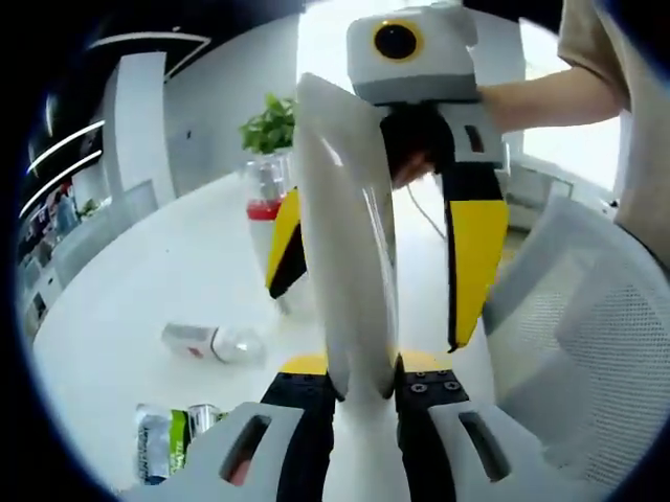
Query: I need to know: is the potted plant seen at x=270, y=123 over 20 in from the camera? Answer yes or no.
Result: Yes
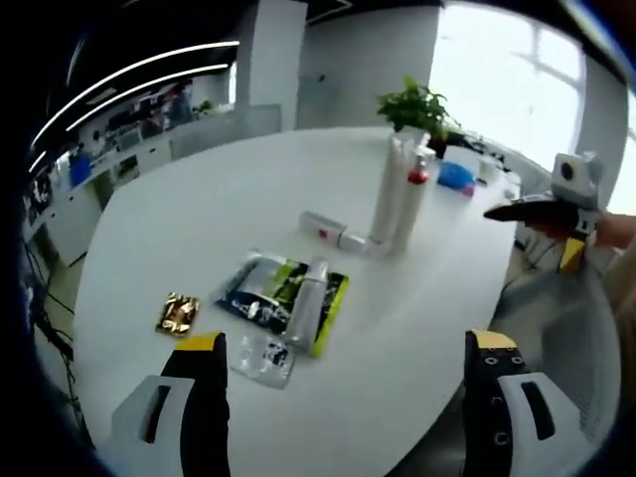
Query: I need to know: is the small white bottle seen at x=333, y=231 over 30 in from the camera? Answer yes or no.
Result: No
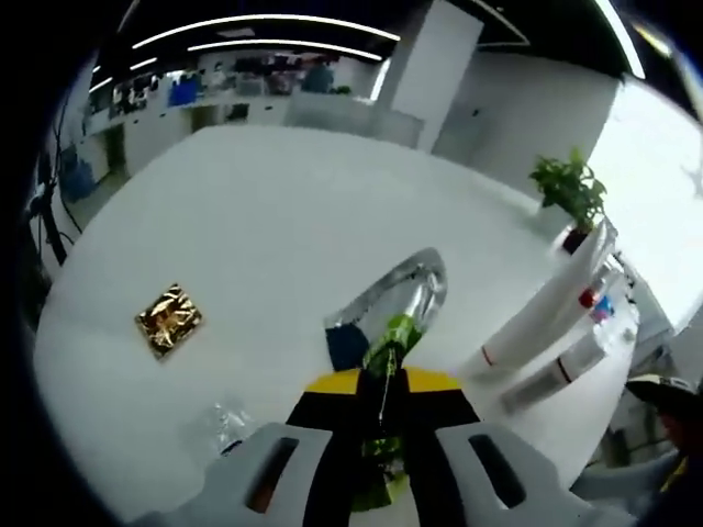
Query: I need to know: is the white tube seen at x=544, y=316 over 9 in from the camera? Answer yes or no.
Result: No
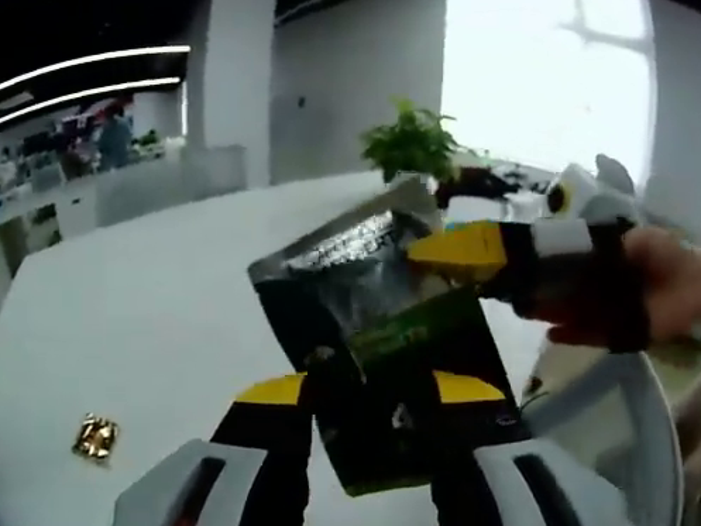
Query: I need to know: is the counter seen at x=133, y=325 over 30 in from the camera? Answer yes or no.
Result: No
